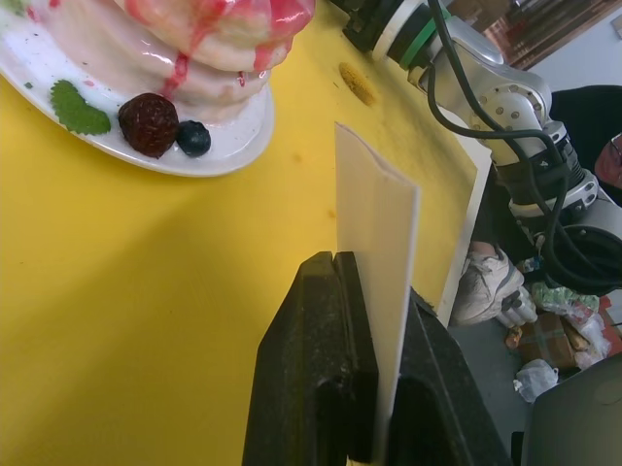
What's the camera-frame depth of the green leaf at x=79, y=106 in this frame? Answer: approximately 111 millimeters
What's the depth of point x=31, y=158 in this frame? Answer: approximately 116 millimeters
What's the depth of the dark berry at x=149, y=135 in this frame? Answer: approximately 116 millimeters
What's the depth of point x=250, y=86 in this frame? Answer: approximately 139 millimeters
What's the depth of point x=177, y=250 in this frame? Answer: approximately 134 millimeters
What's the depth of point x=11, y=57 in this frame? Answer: approximately 105 millimeters
